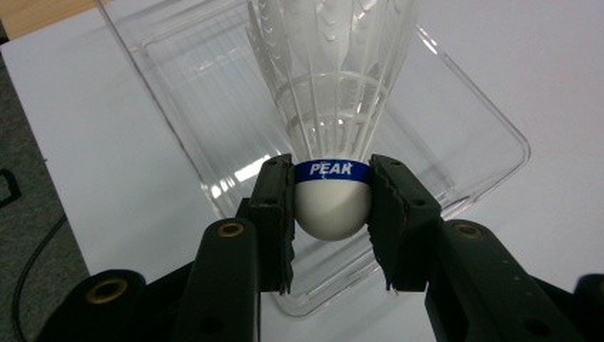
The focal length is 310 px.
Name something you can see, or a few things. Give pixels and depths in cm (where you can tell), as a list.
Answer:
- clear plastic tray (492,128)
- white feather shuttlecock (332,107): 9.0 cm

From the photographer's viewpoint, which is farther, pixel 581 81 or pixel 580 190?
pixel 581 81

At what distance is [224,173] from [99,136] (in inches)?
4.18

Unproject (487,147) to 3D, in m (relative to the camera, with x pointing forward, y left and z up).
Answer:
(0.246, -0.149, 0.019)

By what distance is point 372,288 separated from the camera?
21.0cm

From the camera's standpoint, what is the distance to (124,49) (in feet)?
0.877

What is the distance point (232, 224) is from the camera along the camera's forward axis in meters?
0.074

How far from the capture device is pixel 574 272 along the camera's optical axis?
218mm

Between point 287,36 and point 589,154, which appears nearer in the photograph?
point 287,36

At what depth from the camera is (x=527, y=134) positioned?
0.824 ft

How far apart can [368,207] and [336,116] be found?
0.096ft

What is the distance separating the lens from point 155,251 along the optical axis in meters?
0.218

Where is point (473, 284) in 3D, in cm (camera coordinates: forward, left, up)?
(5.6, -3.1, -2.0)

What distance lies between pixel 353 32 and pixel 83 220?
0.235m

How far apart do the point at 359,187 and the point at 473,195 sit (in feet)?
0.596

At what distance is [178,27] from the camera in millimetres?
276

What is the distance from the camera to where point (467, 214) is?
22.9cm

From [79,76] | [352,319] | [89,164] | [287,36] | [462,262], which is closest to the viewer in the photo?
[462,262]
